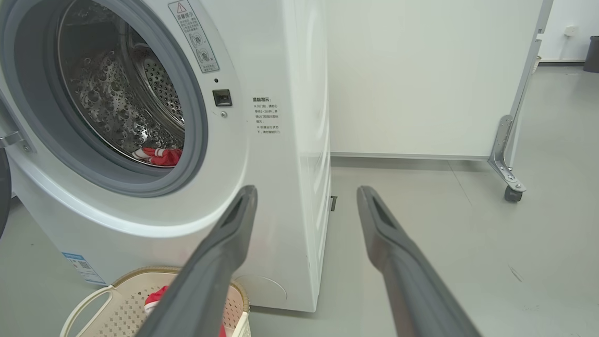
Tell me the distance between the camera and the surface at 471,163.
(A) 53.3 cm (B) 100.8 cm (C) 14.9 cm (D) 28.2 cm
=> B
What distance is the surface at 555,129 from the camera at?
(A) 42.9 cm (B) 122.9 cm (C) 72.6 cm
=> B
What's the z-distance of the surface at 444,267 from the camera?
(A) 59.8 cm (B) 33.4 cm
=> A
In this picture, how far from the camera is the surface at 289,269?
(A) 43.5 cm (B) 75.8 cm (C) 25.0 cm
=> A
Tell me how far into the scene the surface at 294,249 sits, measured from the camera.
(A) 40.6 cm (B) 63.8 cm
=> A
